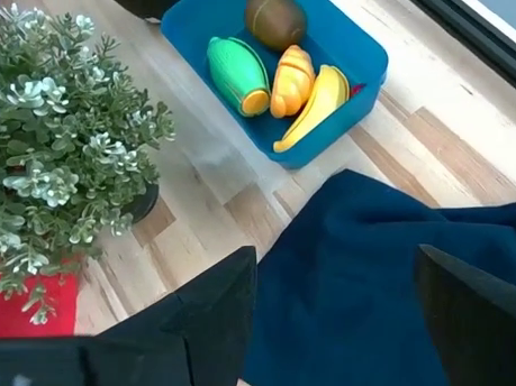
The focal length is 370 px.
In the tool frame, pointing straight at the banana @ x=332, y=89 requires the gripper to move up.
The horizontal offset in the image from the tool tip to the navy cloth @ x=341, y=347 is 2 cm to the right.
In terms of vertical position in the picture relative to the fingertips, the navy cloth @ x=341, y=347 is further down.
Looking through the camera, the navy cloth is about 29 cm away.
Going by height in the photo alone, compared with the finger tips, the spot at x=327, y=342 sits lower.
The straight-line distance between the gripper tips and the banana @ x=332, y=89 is 25 cm.
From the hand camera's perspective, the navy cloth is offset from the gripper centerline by 16 cm down.
